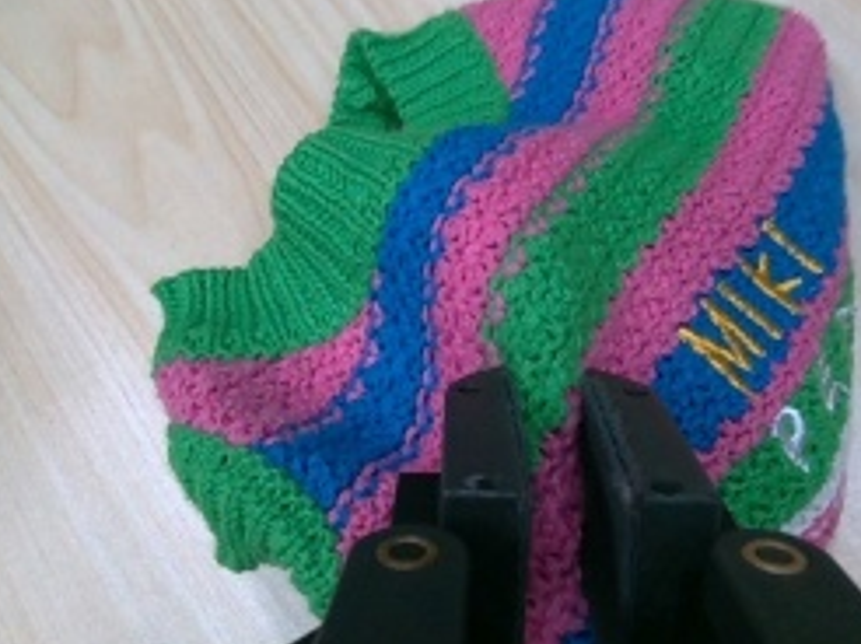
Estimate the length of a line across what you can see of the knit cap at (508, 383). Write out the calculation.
Actual size ≈ 11.8 cm
Edge pixels: (159, 383), (845, 383)
Apparent size = 845 - 159 = 686 px
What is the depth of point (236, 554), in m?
0.129
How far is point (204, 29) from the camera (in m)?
0.204
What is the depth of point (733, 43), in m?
0.148
